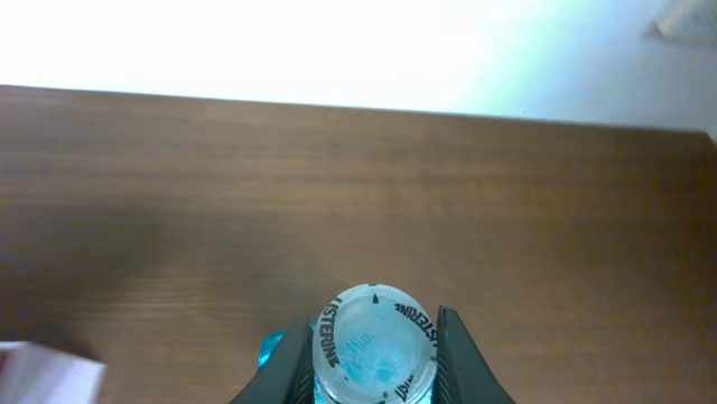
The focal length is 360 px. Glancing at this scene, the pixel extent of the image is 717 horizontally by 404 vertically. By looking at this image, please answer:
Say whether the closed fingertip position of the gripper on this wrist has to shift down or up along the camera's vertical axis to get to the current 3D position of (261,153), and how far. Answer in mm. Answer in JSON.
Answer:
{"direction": "up", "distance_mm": 86}

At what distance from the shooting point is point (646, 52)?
1.327ft

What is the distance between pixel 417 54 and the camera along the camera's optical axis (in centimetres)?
39.1

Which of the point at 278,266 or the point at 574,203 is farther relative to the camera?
the point at 574,203

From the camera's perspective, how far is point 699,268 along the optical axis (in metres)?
0.397

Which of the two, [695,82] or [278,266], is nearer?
[278,266]

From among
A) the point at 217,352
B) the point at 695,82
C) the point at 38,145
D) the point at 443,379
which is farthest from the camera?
the point at 695,82

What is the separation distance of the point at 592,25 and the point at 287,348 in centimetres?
44.7

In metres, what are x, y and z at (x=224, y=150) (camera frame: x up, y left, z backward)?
(0.053, 0.140, -0.389)

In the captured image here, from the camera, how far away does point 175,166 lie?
37.1 centimetres

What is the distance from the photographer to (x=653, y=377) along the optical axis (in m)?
0.325

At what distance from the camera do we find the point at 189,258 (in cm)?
32.4

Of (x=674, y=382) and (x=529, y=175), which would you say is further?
(x=529, y=175)

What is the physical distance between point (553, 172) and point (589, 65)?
0.127 m

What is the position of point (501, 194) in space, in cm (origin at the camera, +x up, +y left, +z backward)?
(0.7, -16.6, -41.2)

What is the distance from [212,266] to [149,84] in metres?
0.230

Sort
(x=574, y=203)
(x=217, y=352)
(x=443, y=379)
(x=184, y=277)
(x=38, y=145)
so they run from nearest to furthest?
(x=443, y=379) → (x=217, y=352) → (x=184, y=277) → (x=38, y=145) → (x=574, y=203)

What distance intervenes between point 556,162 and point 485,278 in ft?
0.658

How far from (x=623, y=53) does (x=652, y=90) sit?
0.095 metres

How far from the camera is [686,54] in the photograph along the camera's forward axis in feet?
1.348

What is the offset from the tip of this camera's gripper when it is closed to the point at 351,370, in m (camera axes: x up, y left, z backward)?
(-0.002, 0.001, 0.016)

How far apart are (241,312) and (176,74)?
26.8 cm

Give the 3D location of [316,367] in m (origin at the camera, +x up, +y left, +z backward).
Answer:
(-0.031, 0.007, -0.067)

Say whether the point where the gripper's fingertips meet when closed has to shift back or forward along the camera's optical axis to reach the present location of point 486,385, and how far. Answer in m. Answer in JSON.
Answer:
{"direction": "back", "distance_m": 0.035}

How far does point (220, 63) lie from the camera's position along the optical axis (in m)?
0.385

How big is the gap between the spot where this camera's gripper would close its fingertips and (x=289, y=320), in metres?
0.231

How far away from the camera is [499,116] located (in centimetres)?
47.9
